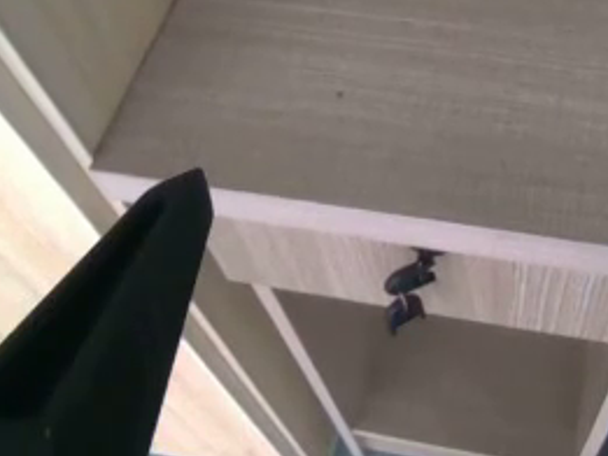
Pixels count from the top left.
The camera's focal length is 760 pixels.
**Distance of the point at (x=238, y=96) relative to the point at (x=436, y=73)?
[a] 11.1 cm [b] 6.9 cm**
a

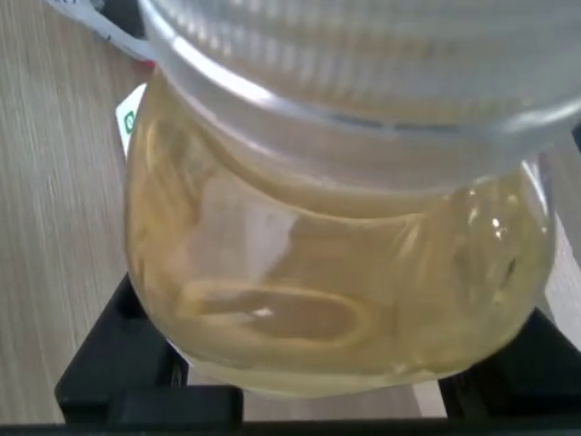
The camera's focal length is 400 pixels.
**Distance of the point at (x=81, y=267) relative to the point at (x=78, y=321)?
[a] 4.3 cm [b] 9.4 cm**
a

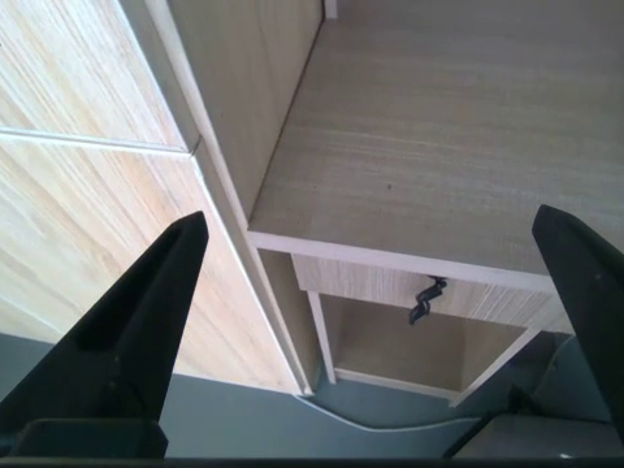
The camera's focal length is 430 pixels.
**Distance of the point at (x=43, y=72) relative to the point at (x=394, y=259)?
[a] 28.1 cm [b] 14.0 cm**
a

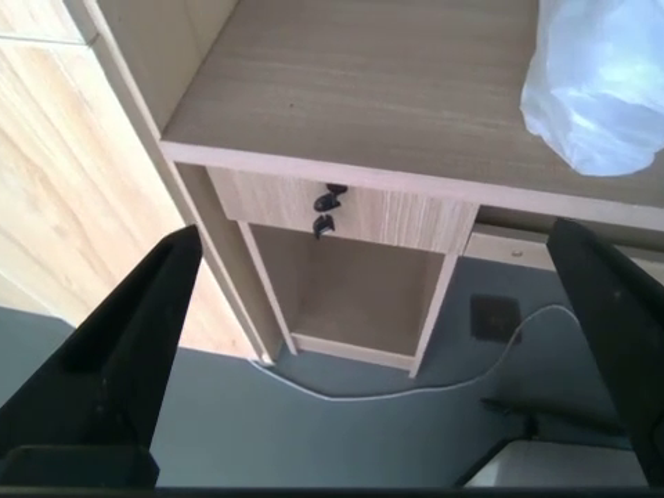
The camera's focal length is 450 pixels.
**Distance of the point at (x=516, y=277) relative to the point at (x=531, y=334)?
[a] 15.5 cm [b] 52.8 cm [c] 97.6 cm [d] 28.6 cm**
a

